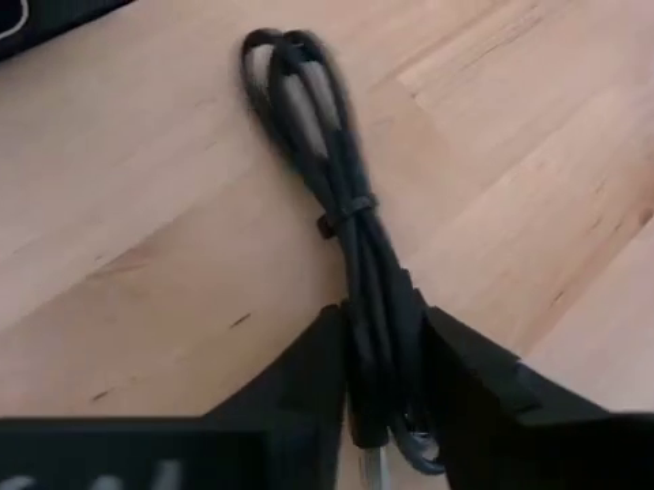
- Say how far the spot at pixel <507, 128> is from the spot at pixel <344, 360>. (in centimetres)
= 9.2
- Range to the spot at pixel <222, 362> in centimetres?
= 10.4
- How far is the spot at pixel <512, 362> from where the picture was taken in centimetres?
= 7.4
